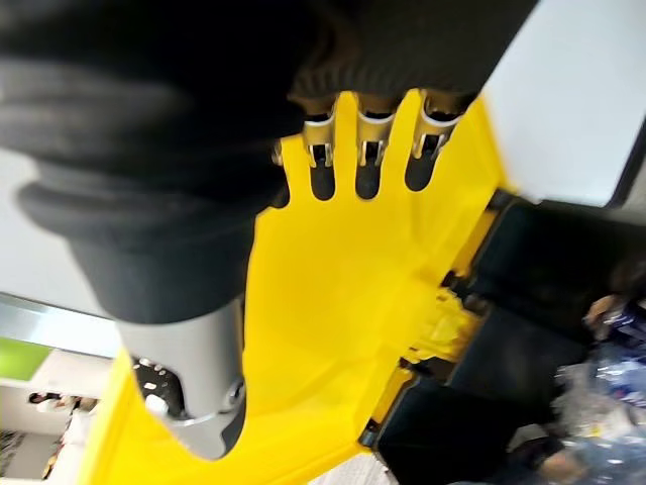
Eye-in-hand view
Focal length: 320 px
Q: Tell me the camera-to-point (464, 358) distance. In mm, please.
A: 355 millimeters
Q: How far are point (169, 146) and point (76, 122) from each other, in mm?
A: 13 millimeters
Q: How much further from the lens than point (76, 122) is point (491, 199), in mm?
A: 288 millimeters
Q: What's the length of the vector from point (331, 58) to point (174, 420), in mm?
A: 96 millimeters
